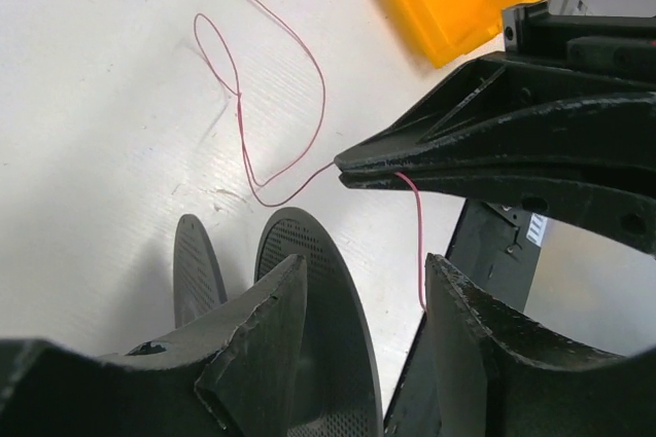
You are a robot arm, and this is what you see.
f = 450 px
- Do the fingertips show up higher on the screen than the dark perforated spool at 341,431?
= yes
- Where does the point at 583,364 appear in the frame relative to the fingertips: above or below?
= below
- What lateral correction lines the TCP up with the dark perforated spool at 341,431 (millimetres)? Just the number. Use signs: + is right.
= -17
